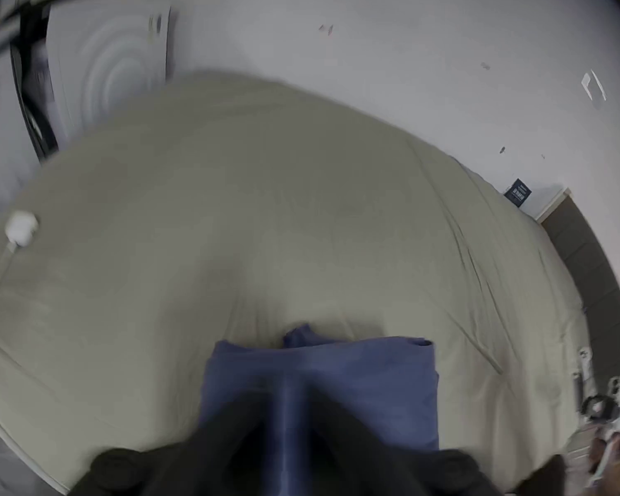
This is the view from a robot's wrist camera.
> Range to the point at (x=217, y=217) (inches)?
I'd estimate 14.1 inches.
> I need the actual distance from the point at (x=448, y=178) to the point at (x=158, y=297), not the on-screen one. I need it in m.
Around 0.962 metres.
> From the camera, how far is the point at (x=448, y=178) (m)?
Depth: 0.791 metres.
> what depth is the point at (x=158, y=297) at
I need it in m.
Looks like 0.246 metres.
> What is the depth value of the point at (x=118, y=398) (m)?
0.152 metres, roughly.
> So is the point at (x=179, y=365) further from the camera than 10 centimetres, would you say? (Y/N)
Y.
